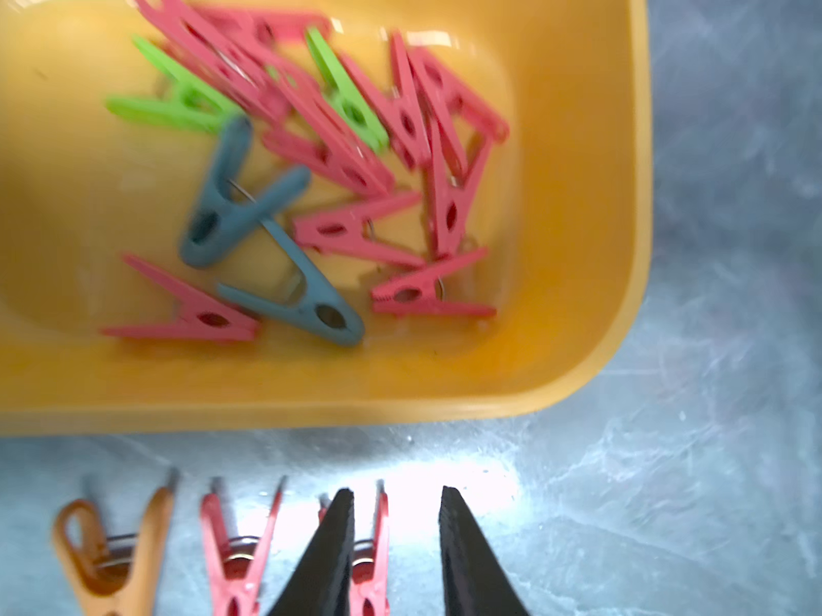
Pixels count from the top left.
Operator: Would moving the gripper rightward in the image take it from the grey-blue clothespin near (221, 223) toward the red peg near (406, 296)?
Robot: yes
Operator: When swapping the red peg near (406, 296) and the orange clothespin near (115, 582), which object travels toward the right of the frame: the orange clothespin near (115, 582) or the red peg near (406, 296)?
Robot: the orange clothespin
Operator: In the camera's view, shifting the gripper which way, left or right, would widen the sideways gap to the orange clothespin near (115, 582)?
Robot: right
Operator: Does a leftward nudge carry the grey-blue clothespin near (221, 223) toward the centre or away from the centre of the image?
Robot: away from the centre
